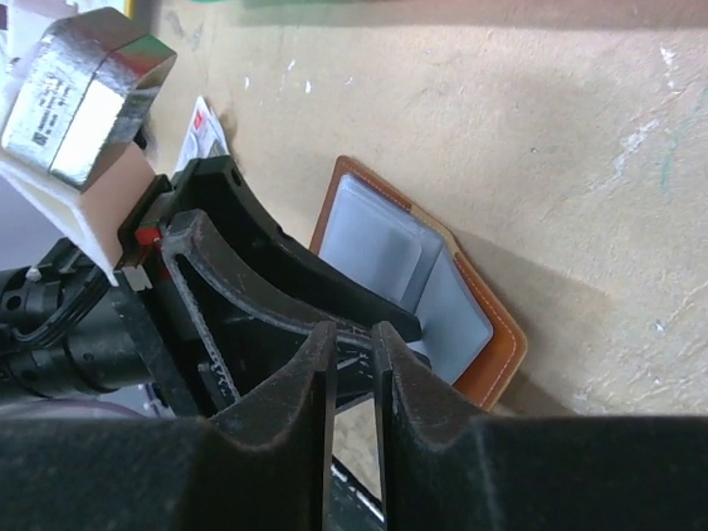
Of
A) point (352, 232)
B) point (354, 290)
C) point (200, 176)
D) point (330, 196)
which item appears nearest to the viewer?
point (200, 176)

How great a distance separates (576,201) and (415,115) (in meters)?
0.089

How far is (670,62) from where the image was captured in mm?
156

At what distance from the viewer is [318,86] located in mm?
288

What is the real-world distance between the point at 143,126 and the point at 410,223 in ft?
1.245

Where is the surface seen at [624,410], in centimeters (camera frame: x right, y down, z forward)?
(9.9, 5.3, 17.7)

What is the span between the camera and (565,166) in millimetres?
187

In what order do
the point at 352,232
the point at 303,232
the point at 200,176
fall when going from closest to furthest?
the point at 200,176 → the point at 352,232 → the point at 303,232

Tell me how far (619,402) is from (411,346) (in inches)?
3.74

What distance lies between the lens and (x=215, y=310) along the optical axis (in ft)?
0.562

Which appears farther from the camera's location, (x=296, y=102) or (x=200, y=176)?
(x=296, y=102)

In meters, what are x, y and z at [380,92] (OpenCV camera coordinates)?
(0.013, -0.088, 0.252)

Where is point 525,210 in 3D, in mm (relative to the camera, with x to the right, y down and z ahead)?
(70, -22, 202)

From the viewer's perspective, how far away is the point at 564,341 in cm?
19.7

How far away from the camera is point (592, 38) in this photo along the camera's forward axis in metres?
0.173

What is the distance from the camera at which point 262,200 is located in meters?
0.354

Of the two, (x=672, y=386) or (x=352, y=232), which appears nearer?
(x=672, y=386)

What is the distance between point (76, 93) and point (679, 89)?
178 mm

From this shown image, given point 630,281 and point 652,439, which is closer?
point 652,439

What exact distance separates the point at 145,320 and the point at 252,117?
219 millimetres

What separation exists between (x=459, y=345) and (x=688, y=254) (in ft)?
0.294

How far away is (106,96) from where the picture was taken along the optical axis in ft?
0.424

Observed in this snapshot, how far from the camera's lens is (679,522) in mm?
29
